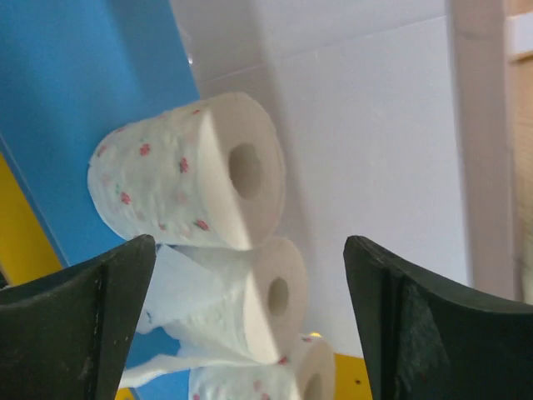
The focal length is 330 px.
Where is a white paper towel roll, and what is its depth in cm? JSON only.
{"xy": [189, 175], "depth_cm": 19.7}
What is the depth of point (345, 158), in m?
0.473
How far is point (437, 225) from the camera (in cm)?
45.6
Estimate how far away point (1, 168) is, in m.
0.305
